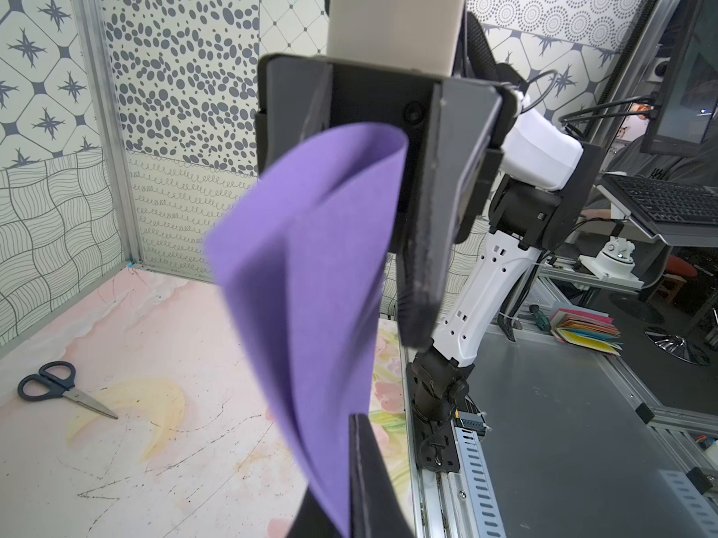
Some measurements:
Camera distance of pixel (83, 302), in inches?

24.9

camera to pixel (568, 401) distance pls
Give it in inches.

26.0

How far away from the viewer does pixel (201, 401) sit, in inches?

20.1

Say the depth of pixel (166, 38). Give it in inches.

23.2

